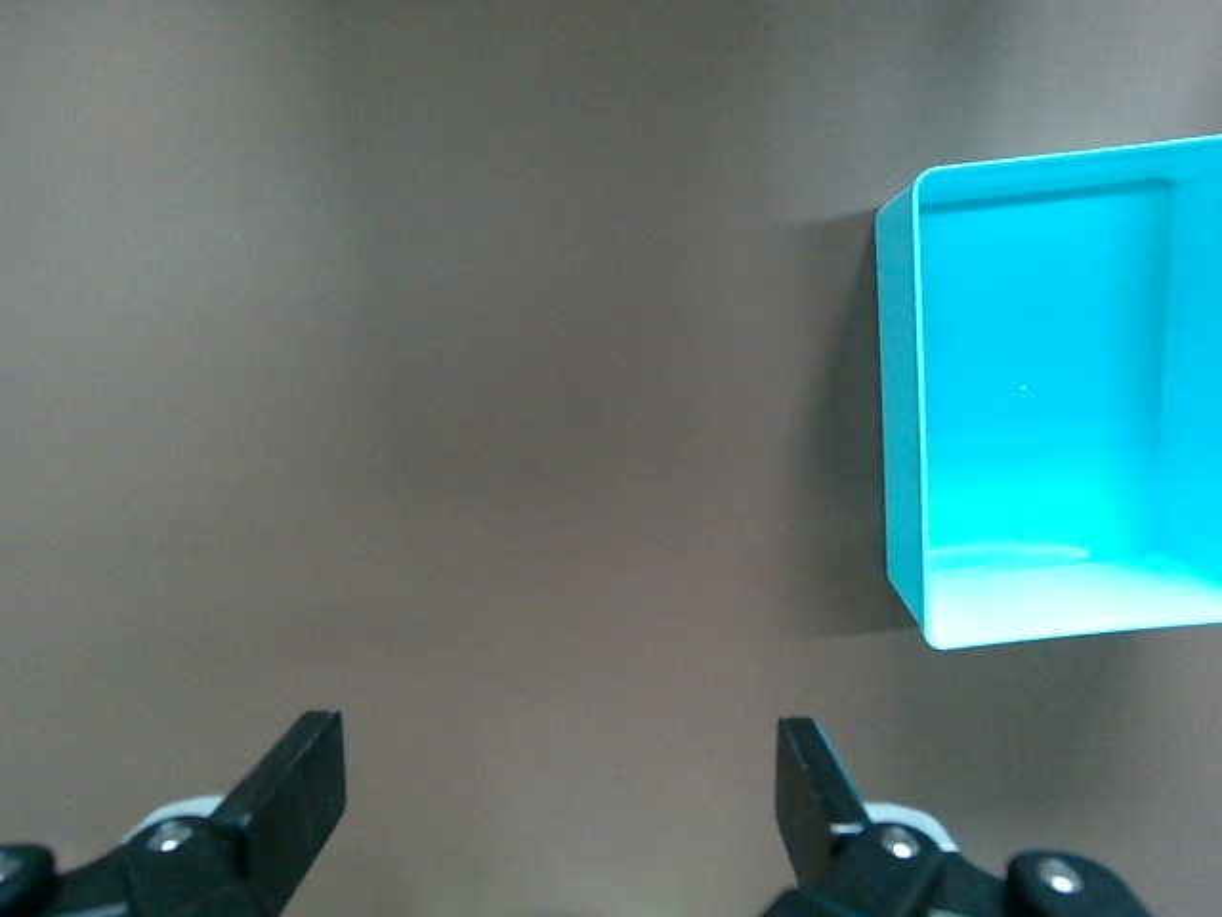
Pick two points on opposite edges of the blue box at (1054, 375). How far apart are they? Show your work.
True span ~ 32.2 cm
Edges: (1047, 154), (1063, 635)
Apparent span = sqrt((1063 - 1047)**2 + (635 - 154)**2) = 481 px
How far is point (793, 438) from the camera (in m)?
0.585
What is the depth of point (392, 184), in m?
0.545
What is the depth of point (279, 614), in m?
0.615
